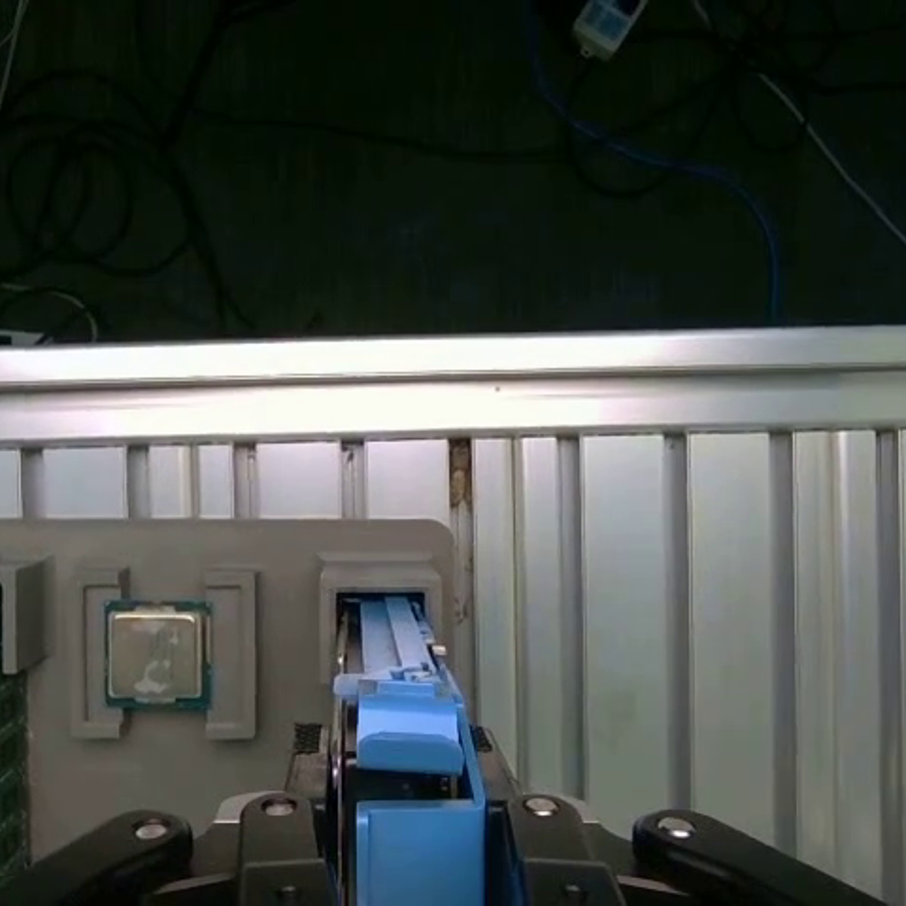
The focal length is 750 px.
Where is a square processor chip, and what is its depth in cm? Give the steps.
Pixel: (157, 657)
Opposite edges: (104, 654), (210, 654)
Size in pixels = 210 - 104 = 106 px
Physical size ≈ 3.6 cm
Depth = focal length * physical size / size in pixels = 750 * 3.6 / 106 = 25.5 cm
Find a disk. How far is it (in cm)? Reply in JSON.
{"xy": [414, 763], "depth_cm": 12.3}
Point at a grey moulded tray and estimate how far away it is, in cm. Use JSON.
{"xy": [261, 548], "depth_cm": 26.6}
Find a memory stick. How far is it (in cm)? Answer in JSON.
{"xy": [0, 755], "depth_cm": 24.7}
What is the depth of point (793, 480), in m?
0.274
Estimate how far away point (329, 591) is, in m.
0.238
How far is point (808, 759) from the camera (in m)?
0.274
